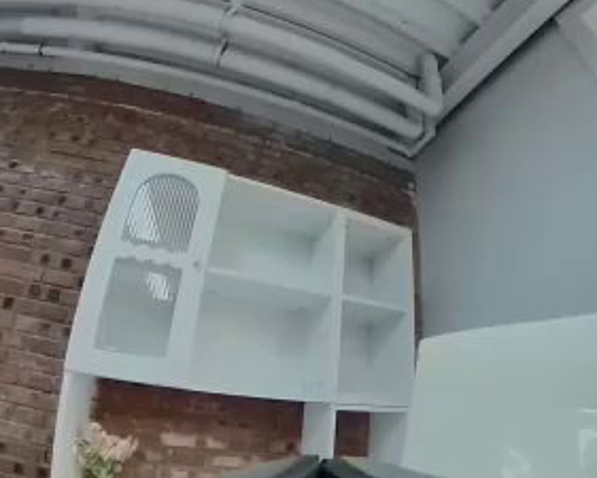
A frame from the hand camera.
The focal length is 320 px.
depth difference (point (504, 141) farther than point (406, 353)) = 34.5 cm.
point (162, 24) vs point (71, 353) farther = Point (162, 24).
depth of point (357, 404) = 83.0 cm.
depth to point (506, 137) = 131.8 cm.
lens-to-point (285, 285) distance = 93.0 cm.
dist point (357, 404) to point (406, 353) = 26.4 cm.
